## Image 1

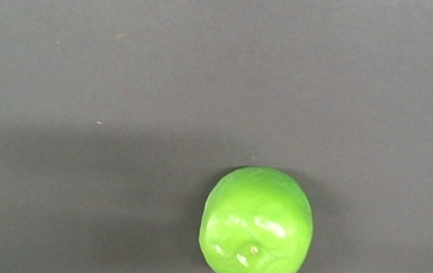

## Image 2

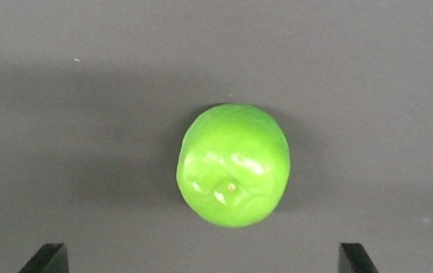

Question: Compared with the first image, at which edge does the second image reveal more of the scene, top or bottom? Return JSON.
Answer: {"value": "bottom"}

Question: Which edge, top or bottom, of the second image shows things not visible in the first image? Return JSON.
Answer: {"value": "bottom"}

